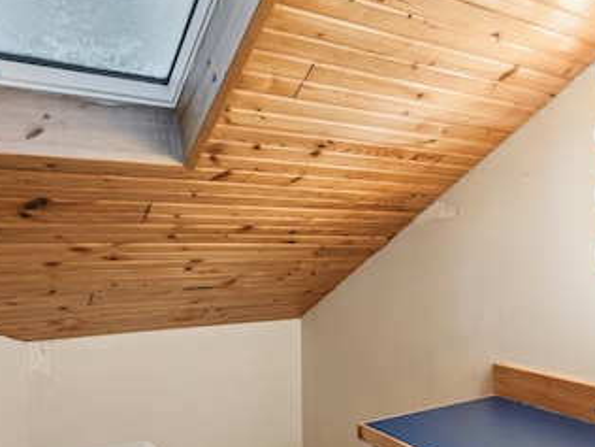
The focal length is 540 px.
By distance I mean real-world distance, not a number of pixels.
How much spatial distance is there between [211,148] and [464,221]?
100 centimetres

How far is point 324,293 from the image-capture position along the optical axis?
9.40ft

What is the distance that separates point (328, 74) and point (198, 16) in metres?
0.46

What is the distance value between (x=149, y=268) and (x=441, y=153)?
3.90 feet

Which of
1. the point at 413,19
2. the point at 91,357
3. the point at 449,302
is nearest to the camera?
the point at 413,19

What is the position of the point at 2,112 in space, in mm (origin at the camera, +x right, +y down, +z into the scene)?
(-757, -281, 1519)

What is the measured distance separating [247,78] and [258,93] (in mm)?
57

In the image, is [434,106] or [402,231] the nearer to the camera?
[434,106]

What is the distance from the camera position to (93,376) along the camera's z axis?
2.60 metres

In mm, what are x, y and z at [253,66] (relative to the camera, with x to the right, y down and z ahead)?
(-101, -378, 1383)

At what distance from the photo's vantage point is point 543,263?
5.62 feet

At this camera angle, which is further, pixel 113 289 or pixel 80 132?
pixel 113 289

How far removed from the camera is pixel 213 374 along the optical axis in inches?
113

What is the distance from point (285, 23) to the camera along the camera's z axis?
128 centimetres

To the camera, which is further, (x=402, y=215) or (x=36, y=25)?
(x=402, y=215)

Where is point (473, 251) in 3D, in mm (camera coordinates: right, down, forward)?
(669, 109, 1980)

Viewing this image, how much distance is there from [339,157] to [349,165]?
0.21ft

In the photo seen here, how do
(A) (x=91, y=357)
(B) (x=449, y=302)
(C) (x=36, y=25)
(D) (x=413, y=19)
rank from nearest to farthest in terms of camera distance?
(D) (x=413, y=19), (C) (x=36, y=25), (B) (x=449, y=302), (A) (x=91, y=357)

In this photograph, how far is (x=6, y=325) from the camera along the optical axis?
7.56 ft

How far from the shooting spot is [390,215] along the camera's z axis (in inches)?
87.1

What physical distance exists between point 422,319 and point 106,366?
59.8 inches

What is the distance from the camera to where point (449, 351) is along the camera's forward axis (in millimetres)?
2073

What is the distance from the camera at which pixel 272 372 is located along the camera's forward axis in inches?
120
